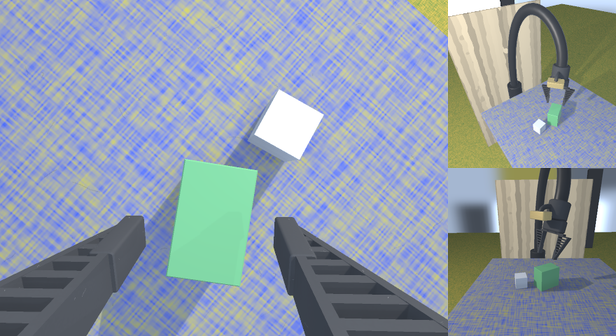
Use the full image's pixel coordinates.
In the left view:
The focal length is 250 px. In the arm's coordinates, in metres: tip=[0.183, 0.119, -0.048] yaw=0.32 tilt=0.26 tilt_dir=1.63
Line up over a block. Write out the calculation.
Block: pixel (211, 222)
Spot straight below the gripper: (210, 216)
Gap right in the image ≈ 0.002 m
Gap up in the image ≈ -0.005 m
Image right, in the arm's axes = (cos(yaw), sin(yaw)) = (cos(0.32), sin(0.32)) = (0.949, 0.315)
Image up, in the arm's axes = (-sin(yaw), cos(yaw)) = (-0.315, 0.949)
Move = gap right × image right + gap up × image up = 0.002 × (0.949, 0.315) + (-0.005) × (-0.315, 0.949) = (0.003, -0.004) m
Target = tip + move = (0.183, 0.119) + (0.003, -0.004) = (0.186, 0.115) m
Length of the move = √(0.003² + (-0.004)²) = 0.005 m
Lined up already (within 0.02 m)? 0.005 < 0.02, so yes
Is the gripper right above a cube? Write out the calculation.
Cube: pixel (285, 127)
Spot straight below the gripper: (210, 216)
Gap right in the image ≈ 0.058 m
Gap up in the image ≈ 0.062 m
Image right, in the arm's axes = (cos(yaw), sin(yaw)) = (cos(0.32), sin(0.32)) = (0.949, 0.315)
Image up, in the arm's axes = (-sin(yaw), cos(yaw)) = (-0.315, 0.949)
Move = gap right × image right + gap up × image up = 0.058 × (0.949, 0.315) + 0.062 × (-0.315, 0.949) = (0.036, 0.077) m
Target = tip + move = (0.183, 0.119) + (0.036, 0.077) = (0.219, 0.196) m
Length of the move = √(0.036² + 0.077²) = 0.085 m
Lined up (within 0.02 m)? 0.085 ≥ 0.02, so no
